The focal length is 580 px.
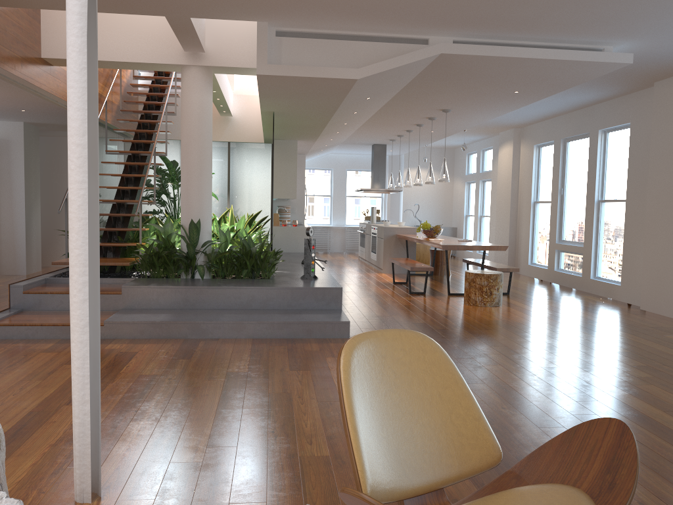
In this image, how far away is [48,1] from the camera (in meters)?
4.57

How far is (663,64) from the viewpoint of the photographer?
604 centimetres

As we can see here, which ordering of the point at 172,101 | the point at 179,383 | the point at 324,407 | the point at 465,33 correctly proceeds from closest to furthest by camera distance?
the point at 324,407 → the point at 179,383 → the point at 465,33 → the point at 172,101

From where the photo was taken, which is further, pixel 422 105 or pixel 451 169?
pixel 451 169

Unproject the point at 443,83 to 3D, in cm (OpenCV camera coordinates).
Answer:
(117, -184, 634)

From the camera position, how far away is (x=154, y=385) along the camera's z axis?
3.69 metres

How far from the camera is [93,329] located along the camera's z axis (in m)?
2.27

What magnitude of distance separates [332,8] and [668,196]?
451cm

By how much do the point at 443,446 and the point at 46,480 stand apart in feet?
5.43

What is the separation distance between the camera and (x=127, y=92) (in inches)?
350

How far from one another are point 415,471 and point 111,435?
5.78 ft

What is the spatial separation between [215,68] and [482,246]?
392 centimetres

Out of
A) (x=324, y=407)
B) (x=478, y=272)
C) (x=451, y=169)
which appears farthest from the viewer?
(x=451, y=169)

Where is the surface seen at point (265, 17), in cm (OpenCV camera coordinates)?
(-59, -195, 483)

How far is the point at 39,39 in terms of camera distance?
5.77 meters

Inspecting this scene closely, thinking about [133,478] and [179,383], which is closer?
[133,478]

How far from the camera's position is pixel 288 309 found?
18.6ft

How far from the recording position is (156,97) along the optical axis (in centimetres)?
912

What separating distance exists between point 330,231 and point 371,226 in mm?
3441

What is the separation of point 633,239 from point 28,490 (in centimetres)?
727

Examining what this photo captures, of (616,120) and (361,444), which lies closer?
(361,444)

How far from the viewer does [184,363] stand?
13.8ft

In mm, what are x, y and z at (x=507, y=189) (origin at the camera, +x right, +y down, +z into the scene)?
(3267, -1215, 11164)
